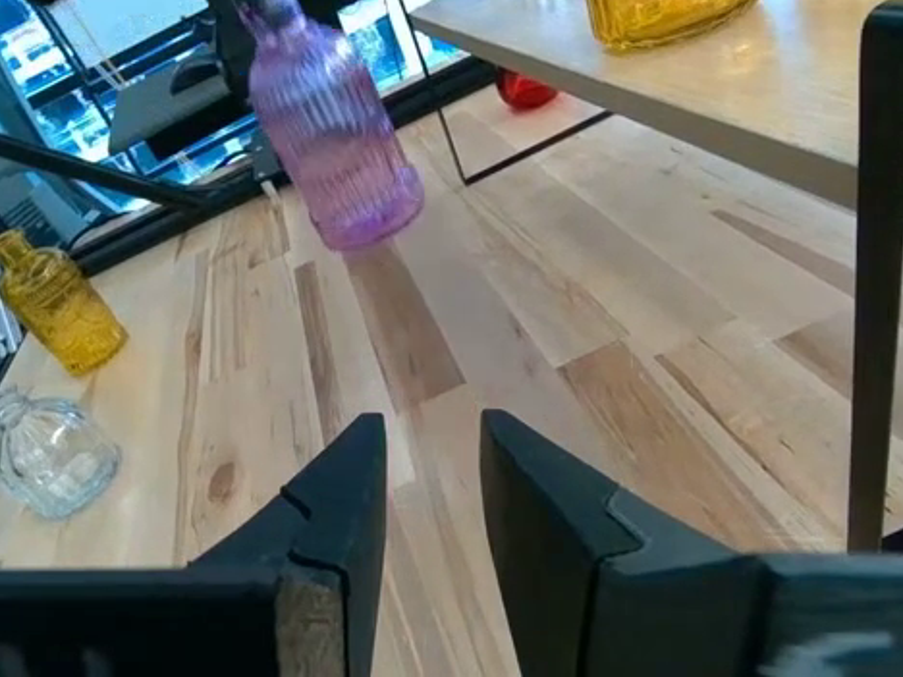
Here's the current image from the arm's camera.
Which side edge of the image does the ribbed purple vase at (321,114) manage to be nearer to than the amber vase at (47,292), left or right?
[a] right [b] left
[a] right
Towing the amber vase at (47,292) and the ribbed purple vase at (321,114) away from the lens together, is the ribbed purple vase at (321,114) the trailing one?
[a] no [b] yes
[b] yes
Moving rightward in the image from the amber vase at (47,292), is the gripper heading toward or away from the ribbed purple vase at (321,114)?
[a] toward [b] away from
[a] toward
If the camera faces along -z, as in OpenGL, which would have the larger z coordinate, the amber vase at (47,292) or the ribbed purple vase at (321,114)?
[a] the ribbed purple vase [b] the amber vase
[a] the ribbed purple vase
